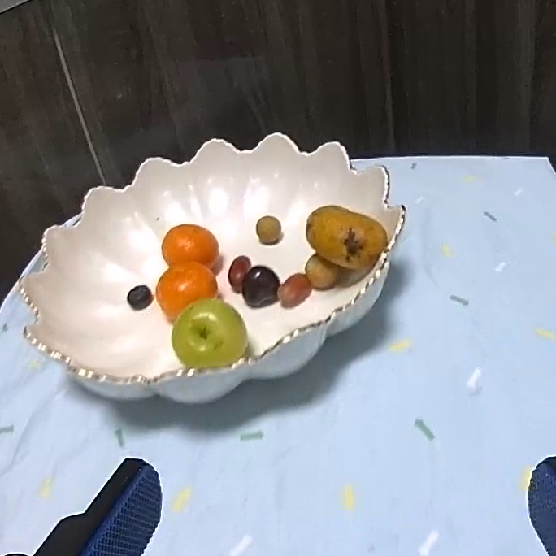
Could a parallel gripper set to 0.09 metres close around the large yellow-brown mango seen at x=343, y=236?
Yes.
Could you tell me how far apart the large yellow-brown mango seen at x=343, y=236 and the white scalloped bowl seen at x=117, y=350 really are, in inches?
Approximately 7.1 inches.
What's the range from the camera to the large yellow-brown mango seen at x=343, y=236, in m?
Maybe 0.320 metres.
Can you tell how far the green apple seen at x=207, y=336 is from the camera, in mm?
Maybe 296 millimetres.
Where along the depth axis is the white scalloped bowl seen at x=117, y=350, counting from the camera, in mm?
Roughly 335 millimetres from the viewpoint.
